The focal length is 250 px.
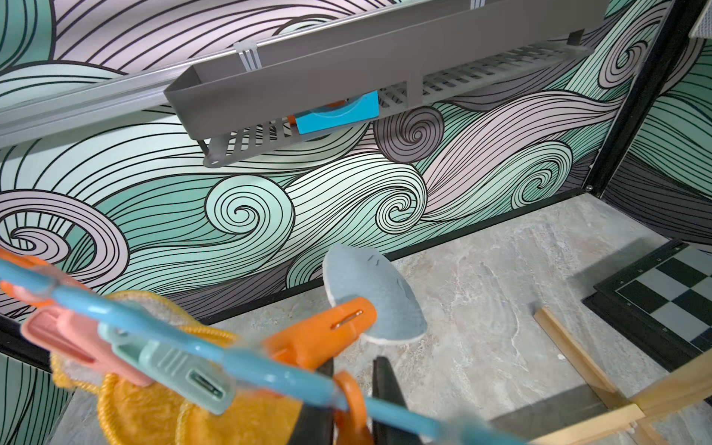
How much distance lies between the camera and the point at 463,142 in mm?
479

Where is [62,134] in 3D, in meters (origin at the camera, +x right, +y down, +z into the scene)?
(-0.352, -0.099, 0.294)

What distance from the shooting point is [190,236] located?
0.428 m

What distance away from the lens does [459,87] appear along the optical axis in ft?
0.793

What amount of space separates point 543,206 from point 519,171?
11.7cm

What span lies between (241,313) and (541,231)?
0.654 meters

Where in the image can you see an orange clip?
[322,335]

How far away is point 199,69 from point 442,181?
17.00 inches

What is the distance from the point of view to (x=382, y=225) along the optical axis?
1.756ft

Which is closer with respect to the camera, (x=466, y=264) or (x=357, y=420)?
(x=357, y=420)

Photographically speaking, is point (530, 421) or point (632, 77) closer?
point (530, 421)

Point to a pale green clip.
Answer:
[171, 370]

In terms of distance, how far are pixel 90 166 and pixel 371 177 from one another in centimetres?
40.4

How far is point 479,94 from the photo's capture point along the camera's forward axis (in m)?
0.434

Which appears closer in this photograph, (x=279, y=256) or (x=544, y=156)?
(x=279, y=256)

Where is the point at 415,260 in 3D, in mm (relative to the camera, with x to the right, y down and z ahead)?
(125, 75, 532)

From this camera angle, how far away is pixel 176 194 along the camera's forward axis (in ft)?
1.246

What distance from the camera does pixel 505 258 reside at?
0.502 meters

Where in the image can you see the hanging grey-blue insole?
(373, 293)

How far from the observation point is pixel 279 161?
401mm

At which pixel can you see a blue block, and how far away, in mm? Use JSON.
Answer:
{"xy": [338, 114], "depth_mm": 227}

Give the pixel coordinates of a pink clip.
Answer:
[62, 340]
